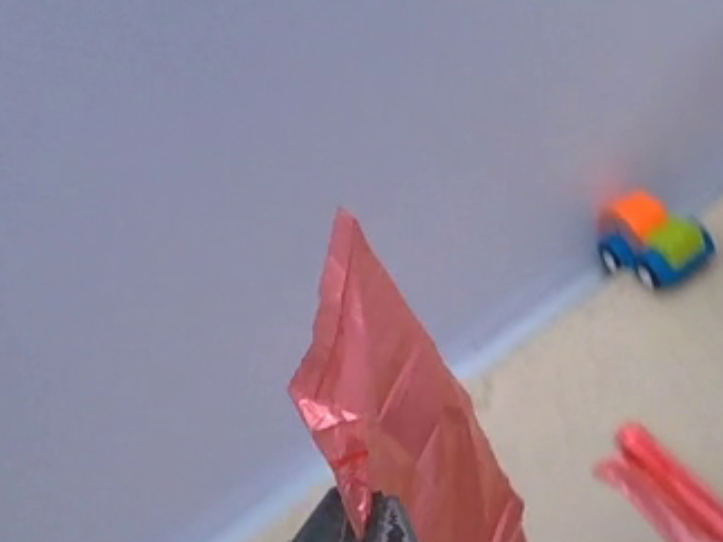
Question: How far does the camera sit from the surface at (217,498)? (Unit: centimeters) Round it.
Answer: Around 67 cm.

Question: Could you estimate how far the surface at (592,239) is from the camera? (Unit: centimeters) Round it.
Answer: Roughly 74 cm.

Question: Where along the depth axis is the surface at (150,498), counting from the camera? (Unit: centimeters) Round it.
Answer: It's about 64 cm away.

Question: The surface at (246,360) — depth? (Unit: centimeters) Round it.
Answer: Estimated at 62 cm.

